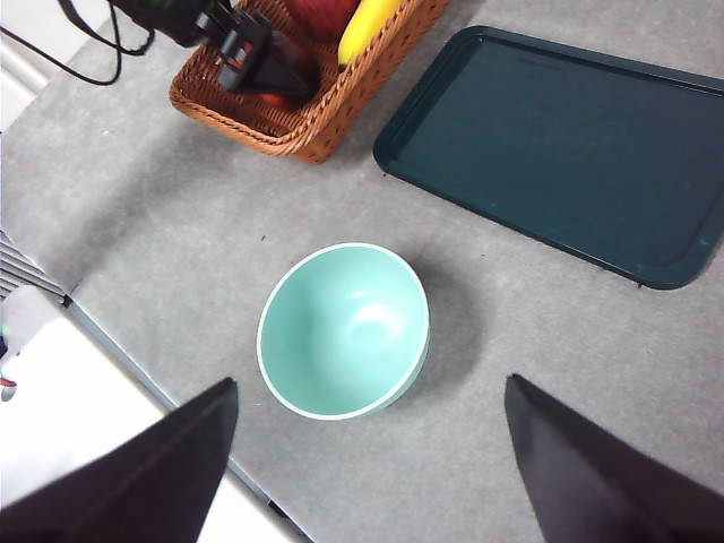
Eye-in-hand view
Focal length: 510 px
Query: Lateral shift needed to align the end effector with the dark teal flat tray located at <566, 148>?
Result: 14.7cm right
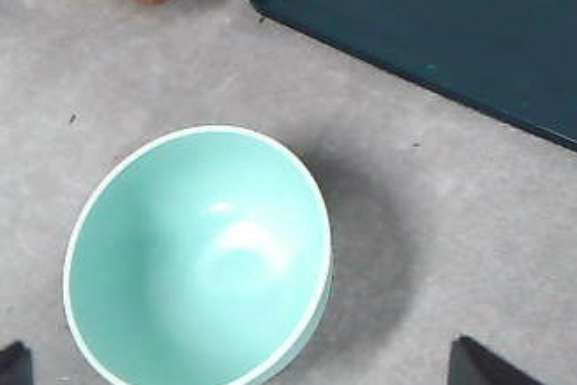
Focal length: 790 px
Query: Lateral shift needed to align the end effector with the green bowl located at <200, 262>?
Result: 2.0cm left
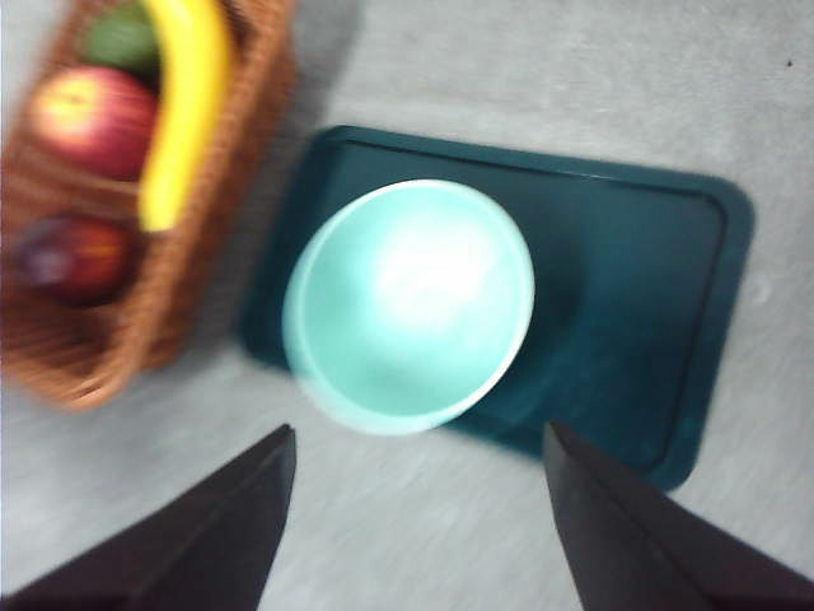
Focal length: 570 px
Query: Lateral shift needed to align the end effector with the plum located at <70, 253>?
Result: 20.9cm left
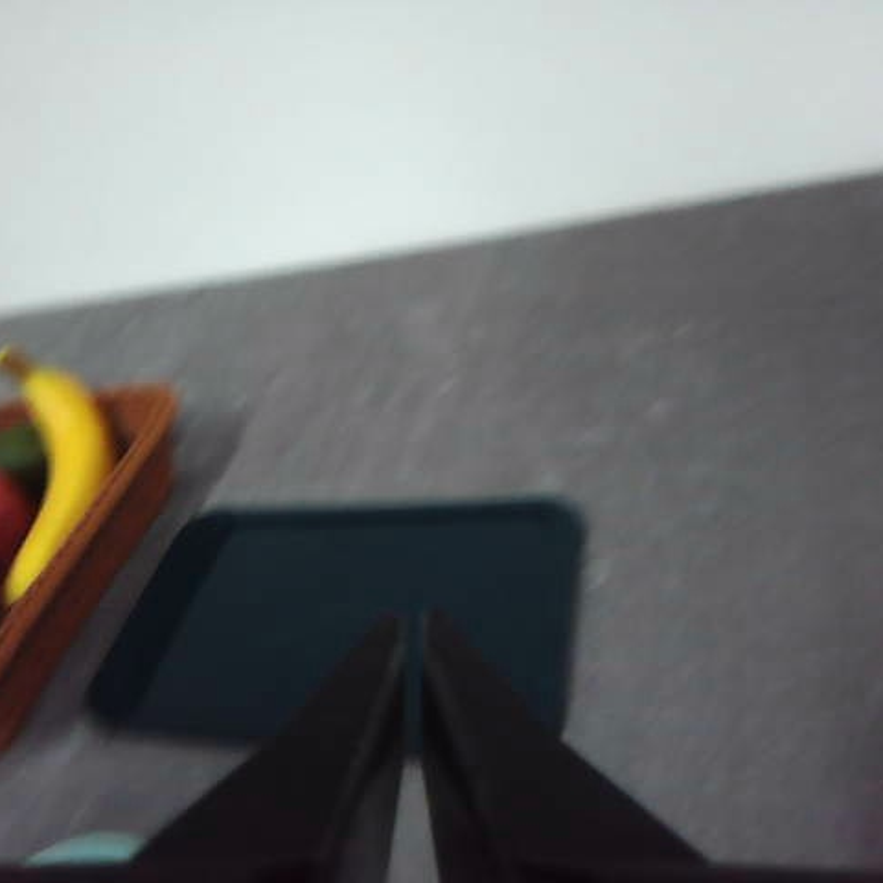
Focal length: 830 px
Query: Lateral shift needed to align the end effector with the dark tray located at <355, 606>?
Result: 3.0cm left
